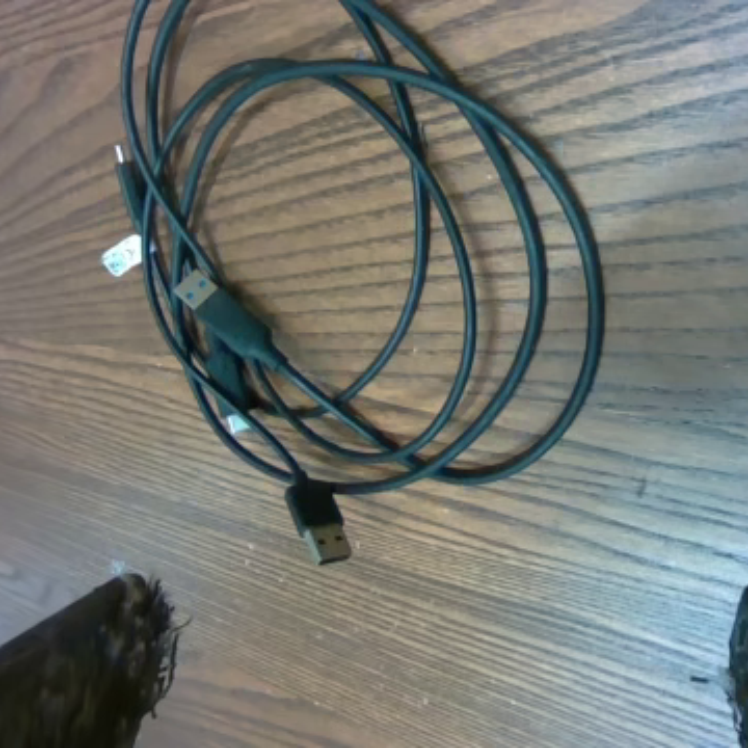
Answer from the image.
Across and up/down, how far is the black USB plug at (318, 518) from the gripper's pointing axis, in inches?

left: 1.9 and down: 2.9

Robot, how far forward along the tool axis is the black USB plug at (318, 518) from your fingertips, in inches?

4.8

